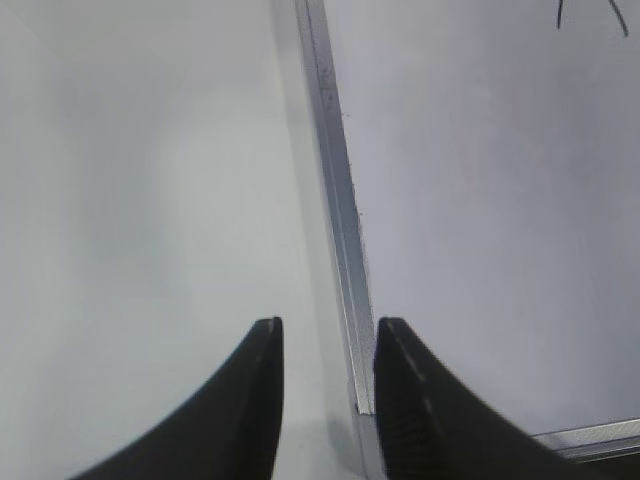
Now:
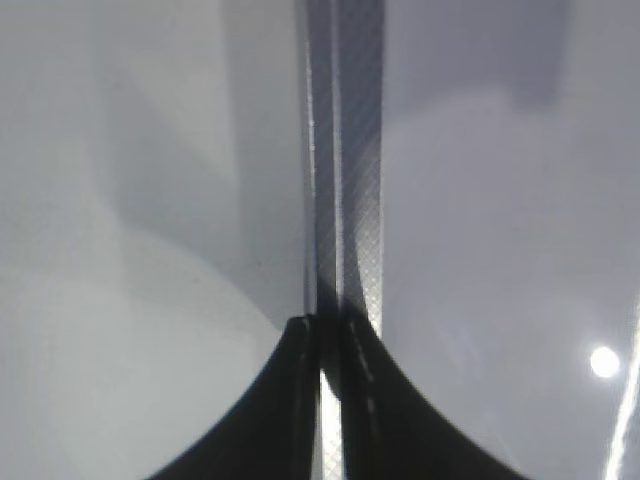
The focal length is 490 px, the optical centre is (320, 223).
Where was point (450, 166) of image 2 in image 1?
[356, 18]
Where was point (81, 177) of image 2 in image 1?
[211, 35]
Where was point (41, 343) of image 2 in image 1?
[190, 109]
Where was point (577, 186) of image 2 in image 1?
[414, 23]
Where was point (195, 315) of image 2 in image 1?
[254, 94]
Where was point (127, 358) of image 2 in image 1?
[225, 116]
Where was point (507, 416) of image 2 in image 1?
[412, 144]
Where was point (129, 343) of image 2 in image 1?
[226, 108]
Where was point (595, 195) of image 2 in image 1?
[423, 26]
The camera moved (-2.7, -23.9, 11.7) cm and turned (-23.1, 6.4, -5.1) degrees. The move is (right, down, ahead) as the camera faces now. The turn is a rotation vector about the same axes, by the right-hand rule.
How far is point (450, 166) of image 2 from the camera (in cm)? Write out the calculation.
In image 1: (356, 18)
Lens distortion: small
Corrected for the turn = (356, 18) rotated by (23.1, -6.4, 5.1) degrees = (338, -275)
Parallax in y = -275 - 166 = -441 px
Pixels from centre = -275 - 223 = -498 px
Depth = (focal length · move down - pixels from centre · move ahead) / parallax = (490 · (-23.9) - (-498) · 11.7) / (-441) = (-11711 - (-5826.6)) / (-441) = -5884.4 / (-441) = 13.3 cm
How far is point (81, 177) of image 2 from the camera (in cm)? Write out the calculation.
In image 1: (211, 35)
Lens distortion: small
Corrected for the turn = (211, 35) rotated by (23.1, -6.4, 5.1) degrees = (141, -283)
Parallax in y = -283 - 177 = -460 px
Pixels from centre = -283 - 223 = -506 px
Depth = (focal length · move down - pixels from centre · move ahead) / parallax = (490 · (-23.9) - (-506) · 11.7) / (-460) = (-11711 - (-5920.2)) / (-460) = -5790.8 / (-460) = 12.6 cm
